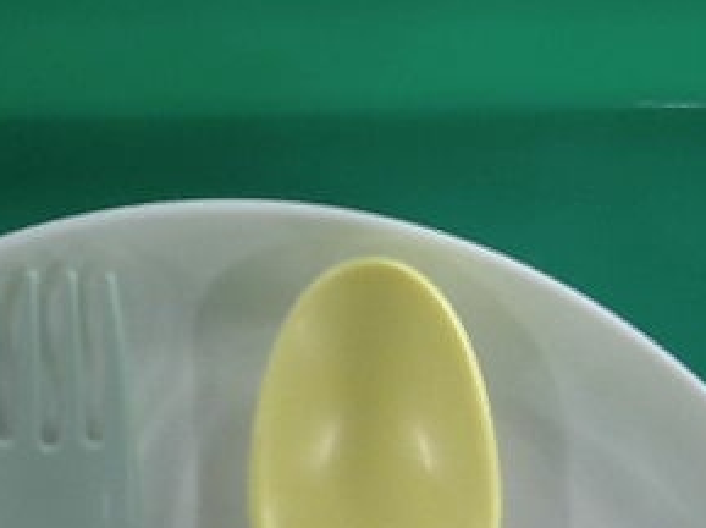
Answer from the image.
**Question:** What's the spatial distance between the spot at [272, 255] and the spot at [572, 299]? Measure in millimetres. Roughly is fine. Write numbers in words.
**Answer:** forty-four millimetres

**Question:** Distance between the spot at [372, 514] and the spot at [414, 468] please
Measure in millimetres. Roughly is fine. Write numbers in words.
**Answer:** eight millimetres

**Question:** What's the camera's distance to the spot at [372, 514]? Measure in millimetres. Roughly is fine. Write numbers in words.
**Answer:** one hundred fifty-five millimetres

